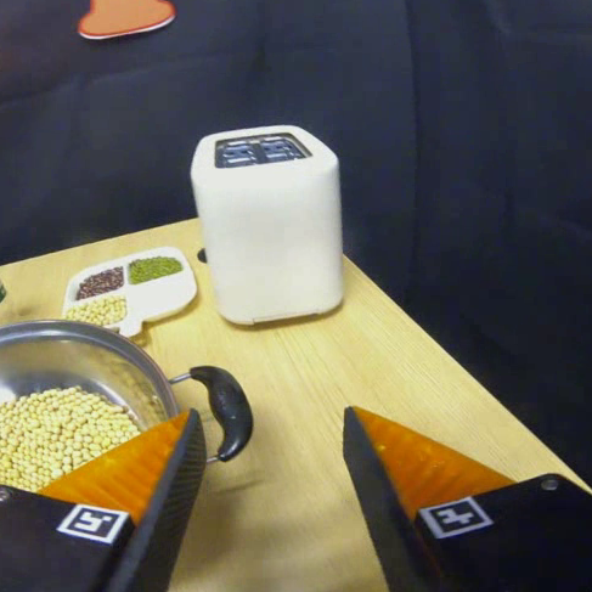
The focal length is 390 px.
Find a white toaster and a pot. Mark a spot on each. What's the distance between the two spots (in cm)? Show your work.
White toaster: at (261, 168), depth ≈ 29.1 cm
Pot: at (18, 360), depth ≈ 26.5 cm
Gap across the image ≈ 26.9 cm
Depth gap = 29.1 - 26.5 = 2.6 cm
Distance = √(gap across the image² + depth gap²) = √(26.9² + 2.6²) = 27.0 cm
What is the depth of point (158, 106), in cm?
59.9
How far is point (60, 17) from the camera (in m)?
0.462
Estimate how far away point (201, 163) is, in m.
0.320
